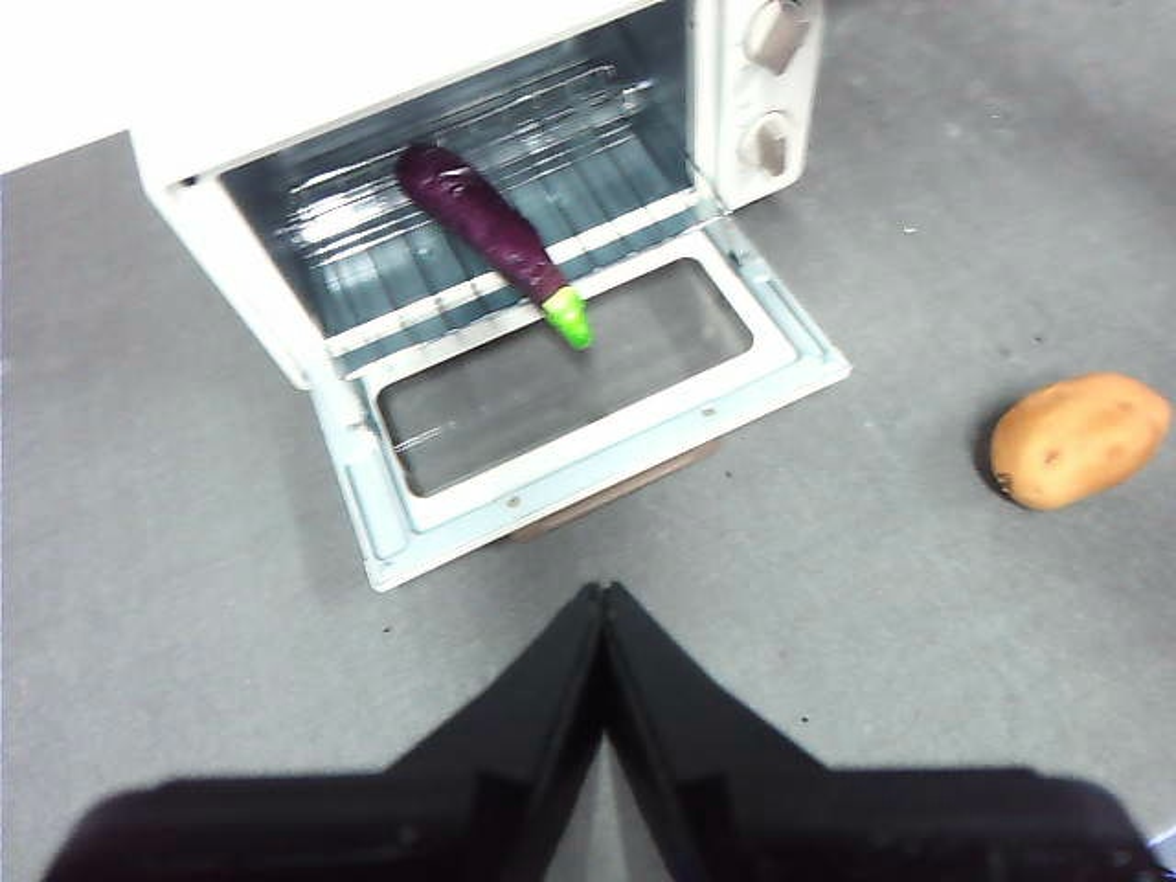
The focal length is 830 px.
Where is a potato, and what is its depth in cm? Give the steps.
Position in the image: (1079, 438)
Edge pixels: (1054, 383), (1100, 491)
Apparent span = √((1100 − 1054)² + (491 − 383)²) = 117 px
Real span ≈ 6.1 cm
Depth = focal length × real span ÷ apparent span = 830 × 6.1 ÷ 117 = 43.3 cm
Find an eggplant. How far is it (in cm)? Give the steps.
Position in the image: (487, 232)
Edge pixels: (485, 260), (525, 216)
Apparent span = √((525 − 485)² + (260 − 216)²) = 59 px
Real span ≈ 3.3 cm
Depth = focal length × real span ÷ apparent span = 830 × 3.3 ÷ 59 = 46.4 cm
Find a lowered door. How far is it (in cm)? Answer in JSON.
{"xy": [570, 379], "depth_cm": 55.1}
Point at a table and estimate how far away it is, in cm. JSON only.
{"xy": [182, 552], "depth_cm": 51.9}
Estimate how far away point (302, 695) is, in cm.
46.6
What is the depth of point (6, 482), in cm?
56.0
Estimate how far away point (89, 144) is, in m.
0.73
